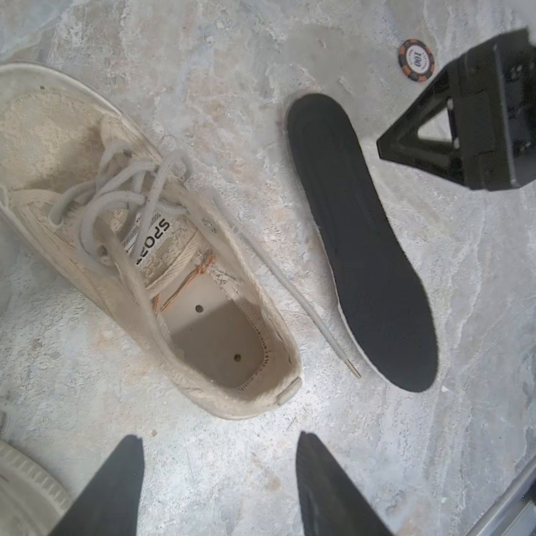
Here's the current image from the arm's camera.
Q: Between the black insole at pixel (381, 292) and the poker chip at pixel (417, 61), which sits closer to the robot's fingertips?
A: The black insole.
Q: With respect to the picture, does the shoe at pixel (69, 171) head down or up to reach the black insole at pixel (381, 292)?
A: Down.
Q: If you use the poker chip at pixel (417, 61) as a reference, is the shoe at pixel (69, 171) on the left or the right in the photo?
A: Left.
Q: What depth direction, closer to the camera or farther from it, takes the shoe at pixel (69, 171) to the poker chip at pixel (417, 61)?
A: Farther.
